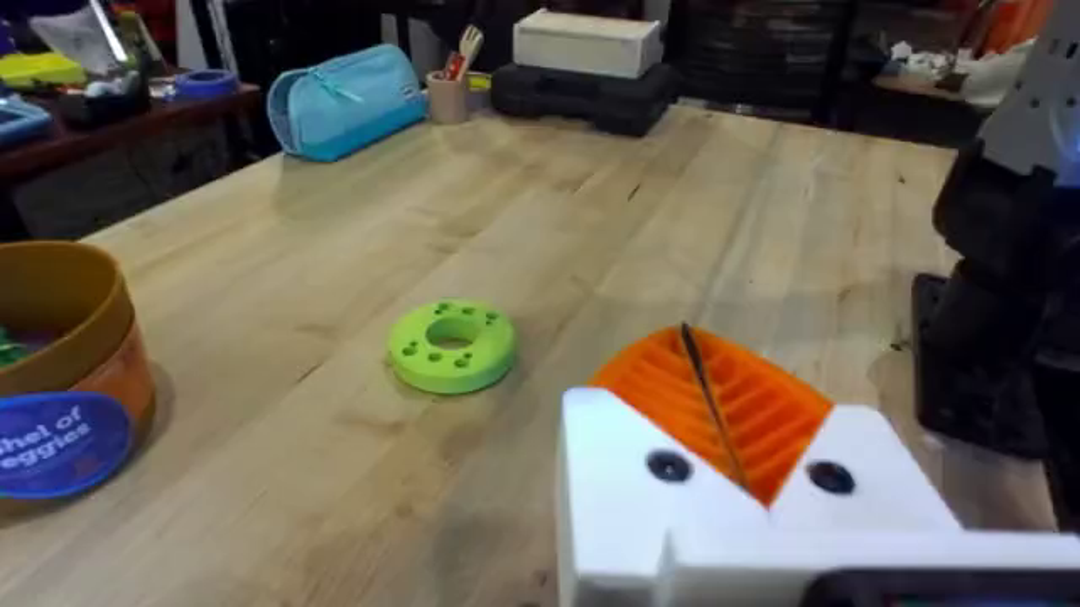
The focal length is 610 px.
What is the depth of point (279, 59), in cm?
213.8
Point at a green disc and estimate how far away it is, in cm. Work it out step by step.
Location: (451, 338)
Edge pixels: (388, 347), (515, 347)
Apparent span = 515 − 388 = 127 px
True span ≈ 8.6 cm
Depth = focal length × true span ÷ apparent span = 610 × 8.6 ÷ 127 = 41.3 cm
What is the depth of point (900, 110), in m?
1.545
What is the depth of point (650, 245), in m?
0.580
